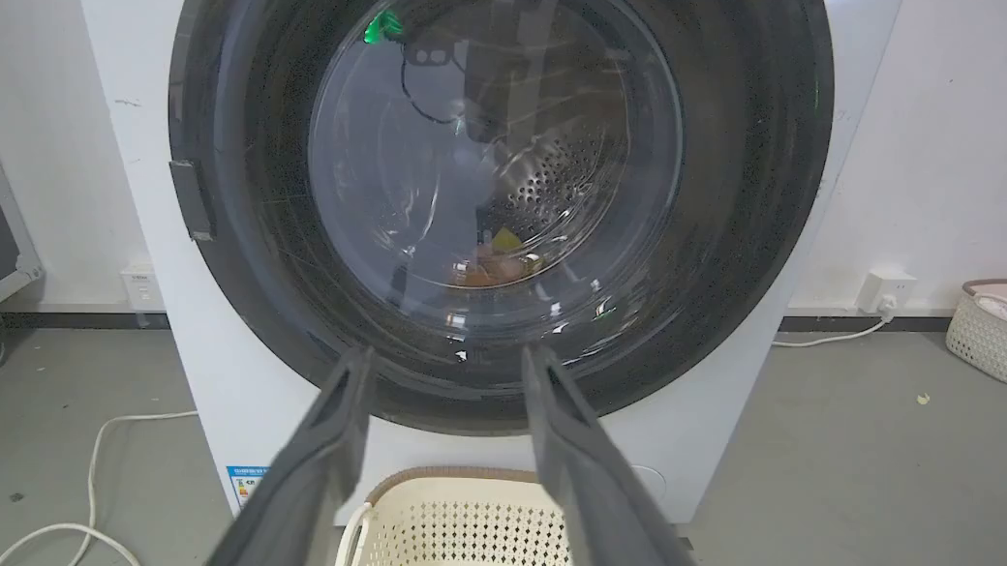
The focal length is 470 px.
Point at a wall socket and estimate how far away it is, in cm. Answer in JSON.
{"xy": [889, 283], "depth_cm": 102.5}
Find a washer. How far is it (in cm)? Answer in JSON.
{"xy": [450, 176], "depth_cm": 42.8}
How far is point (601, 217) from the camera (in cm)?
44.5
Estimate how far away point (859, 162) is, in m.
0.913
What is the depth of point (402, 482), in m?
0.539
